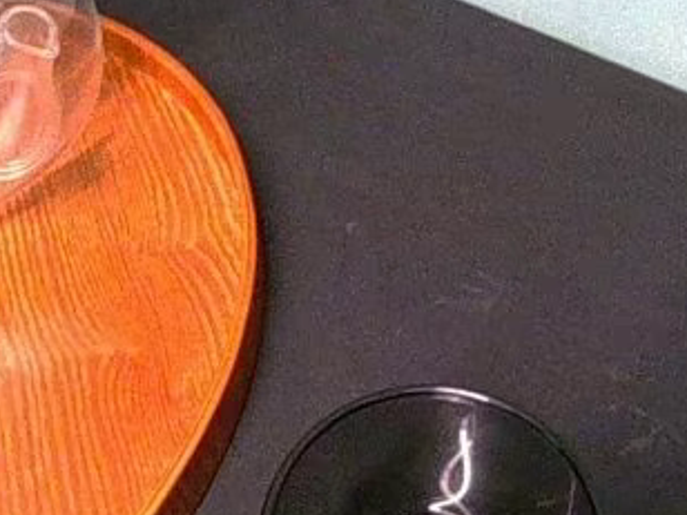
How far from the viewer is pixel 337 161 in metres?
0.320

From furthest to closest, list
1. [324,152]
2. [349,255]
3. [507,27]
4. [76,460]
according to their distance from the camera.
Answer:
[507,27] > [324,152] > [349,255] > [76,460]

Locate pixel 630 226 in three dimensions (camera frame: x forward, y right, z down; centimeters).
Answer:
(28.8, 9.6, -1.0)

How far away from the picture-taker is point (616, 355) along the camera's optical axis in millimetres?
254

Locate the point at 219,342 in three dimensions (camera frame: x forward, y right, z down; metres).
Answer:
(0.263, -0.036, 0.025)

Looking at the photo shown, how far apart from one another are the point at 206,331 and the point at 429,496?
9.9cm

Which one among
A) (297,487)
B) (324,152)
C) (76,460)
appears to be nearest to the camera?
(297,487)

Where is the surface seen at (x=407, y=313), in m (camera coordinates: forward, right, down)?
(0.271, 0.020, 0.017)

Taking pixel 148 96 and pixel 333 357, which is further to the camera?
pixel 148 96

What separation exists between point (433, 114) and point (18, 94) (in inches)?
5.76

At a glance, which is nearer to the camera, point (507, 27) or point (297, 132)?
point (297, 132)

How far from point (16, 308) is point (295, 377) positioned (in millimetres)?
92

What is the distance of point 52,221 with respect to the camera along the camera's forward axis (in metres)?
0.305

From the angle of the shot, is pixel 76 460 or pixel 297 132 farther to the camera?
pixel 297 132

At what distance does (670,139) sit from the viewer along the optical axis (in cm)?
31.5

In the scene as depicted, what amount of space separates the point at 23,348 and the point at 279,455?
87mm

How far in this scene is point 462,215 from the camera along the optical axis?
0.974 feet

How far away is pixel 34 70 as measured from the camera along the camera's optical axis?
26.4cm

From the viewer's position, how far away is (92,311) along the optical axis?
0.277 meters

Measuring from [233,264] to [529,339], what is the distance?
9.7 cm

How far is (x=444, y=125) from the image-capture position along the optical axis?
32.9 cm

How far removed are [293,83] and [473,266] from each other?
0.386 ft

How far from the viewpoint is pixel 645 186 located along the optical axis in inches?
11.82
